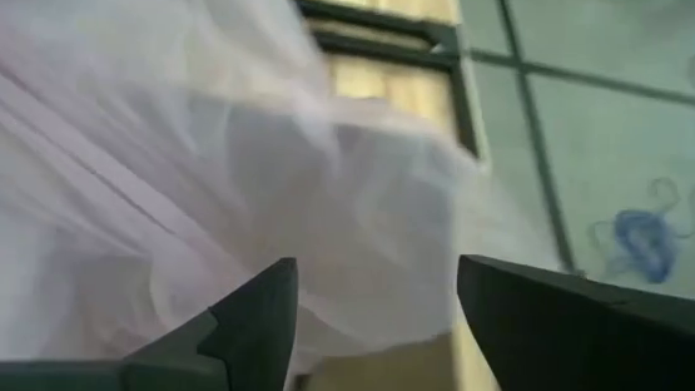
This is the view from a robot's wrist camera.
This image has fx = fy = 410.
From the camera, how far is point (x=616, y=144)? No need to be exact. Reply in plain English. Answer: Point (x=616, y=144) appears at a camera distance of 1.9 m.
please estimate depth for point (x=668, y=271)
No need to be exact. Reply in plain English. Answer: Point (x=668, y=271) lies at roughly 1.7 m from the camera.
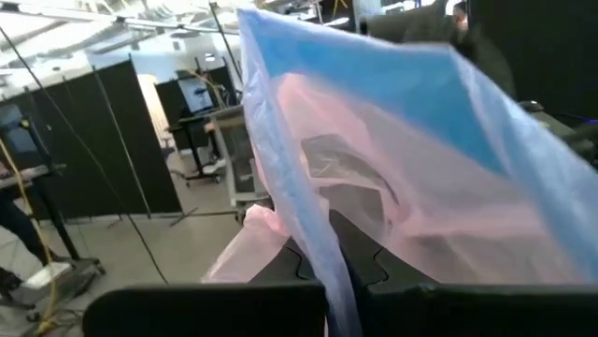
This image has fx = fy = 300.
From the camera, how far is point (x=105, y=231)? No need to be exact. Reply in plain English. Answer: Point (x=105, y=231) appears at a camera distance of 3.3 m.
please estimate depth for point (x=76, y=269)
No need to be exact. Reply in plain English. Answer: Point (x=76, y=269) lies at roughly 2.4 m from the camera.
